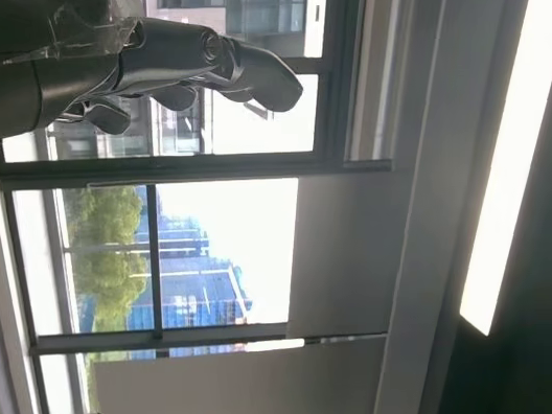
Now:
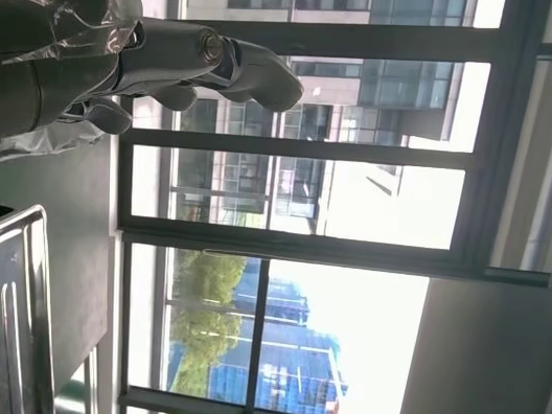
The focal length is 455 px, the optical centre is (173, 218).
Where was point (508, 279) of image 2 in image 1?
[362, 168]
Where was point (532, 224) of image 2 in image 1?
[376, 117]
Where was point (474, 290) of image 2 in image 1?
[335, 181]
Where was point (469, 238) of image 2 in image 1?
[328, 138]
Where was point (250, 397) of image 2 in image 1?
[157, 321]
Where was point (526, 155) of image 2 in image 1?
[365, 54]
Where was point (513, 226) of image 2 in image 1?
[361, 121]
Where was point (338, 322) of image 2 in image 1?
[230, 237]
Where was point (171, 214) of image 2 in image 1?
[52, 157]
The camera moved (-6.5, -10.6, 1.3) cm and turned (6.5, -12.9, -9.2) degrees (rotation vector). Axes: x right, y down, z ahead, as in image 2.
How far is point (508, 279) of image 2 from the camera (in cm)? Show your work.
Match in image 1: (362, 168)
Lens distortion: small
With the camera's turn undone = (362, 168) rotated by (-6.5, 12.9, 9.2) degrees = (498, 260)
Parallax in y = 260 - 279 = -19 px
Pixels from centre = 260 - 218 = 42 px
Depth = (focal length · move down - pixels from centre · move ahead) / parallax = (455 · (-10.6) - 42 · 1.3) / (-19) = (-4823 - 54.6) / (-19) = -4877.6 / (-19) = 256.7 cm
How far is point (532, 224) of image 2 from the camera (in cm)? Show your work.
Match in image 1: (376, 117)
Lens distortion: too large to triangulate
Depth by eye ≈ 257.1 cm
